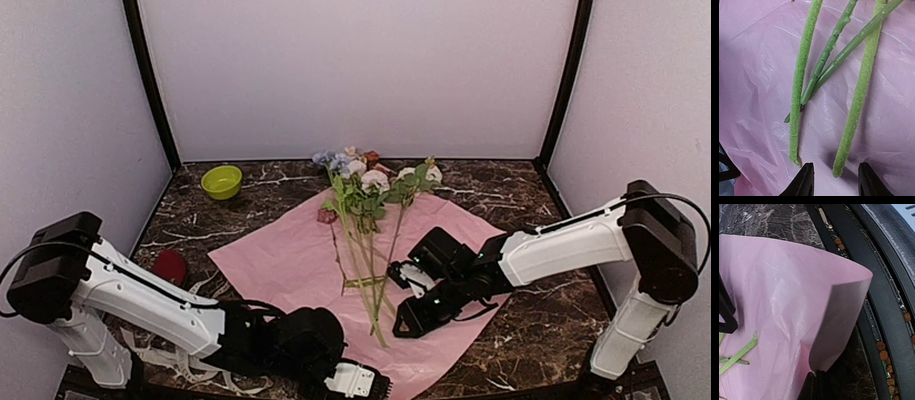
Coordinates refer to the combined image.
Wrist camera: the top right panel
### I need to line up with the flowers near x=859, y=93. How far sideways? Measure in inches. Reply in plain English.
The sideways correction needed to align the end effector with the flowers near x=859, y=93 is 0.5 in to the right.

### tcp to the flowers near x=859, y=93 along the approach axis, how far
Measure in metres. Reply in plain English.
To be level with the flowers near x=859, y=93, the gripper must still advance 0.015 m.

